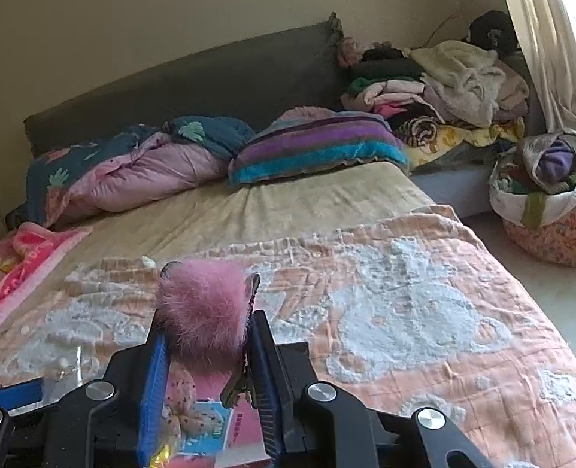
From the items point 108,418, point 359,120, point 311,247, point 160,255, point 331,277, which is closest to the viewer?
point 108,418

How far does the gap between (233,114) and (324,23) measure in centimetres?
79.5

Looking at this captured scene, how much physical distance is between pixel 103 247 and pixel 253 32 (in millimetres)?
1645

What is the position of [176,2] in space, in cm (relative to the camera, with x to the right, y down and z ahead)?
(-62.7, -147.4, 191.0)

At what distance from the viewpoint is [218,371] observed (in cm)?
10.6

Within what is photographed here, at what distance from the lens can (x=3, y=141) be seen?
2.137 m

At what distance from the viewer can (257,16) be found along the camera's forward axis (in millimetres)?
1974

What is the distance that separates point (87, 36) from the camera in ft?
6.342

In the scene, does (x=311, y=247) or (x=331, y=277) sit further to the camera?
(x=311, y=247)

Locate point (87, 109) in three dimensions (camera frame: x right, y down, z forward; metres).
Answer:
(-1.249, -0.815, 2.001)

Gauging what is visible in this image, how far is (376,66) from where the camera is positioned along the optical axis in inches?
66.62

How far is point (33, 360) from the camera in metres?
0.554

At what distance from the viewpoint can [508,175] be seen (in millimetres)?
1325

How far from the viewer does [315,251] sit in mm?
775

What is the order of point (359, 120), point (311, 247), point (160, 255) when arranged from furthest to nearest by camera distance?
1. point (359, 120)
2. point (160, 255)
3. point (311, 247)

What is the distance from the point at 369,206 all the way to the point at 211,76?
146.8 cm

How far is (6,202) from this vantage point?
235.1cm

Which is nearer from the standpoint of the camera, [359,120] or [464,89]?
[359,120]

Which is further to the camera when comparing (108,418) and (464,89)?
(464,89)

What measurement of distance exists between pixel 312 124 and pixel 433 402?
3.643 feet

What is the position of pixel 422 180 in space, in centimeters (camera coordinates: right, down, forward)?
(59.9, -22.8, 153.4)

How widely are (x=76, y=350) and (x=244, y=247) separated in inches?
16.92

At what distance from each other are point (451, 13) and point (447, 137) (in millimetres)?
1055
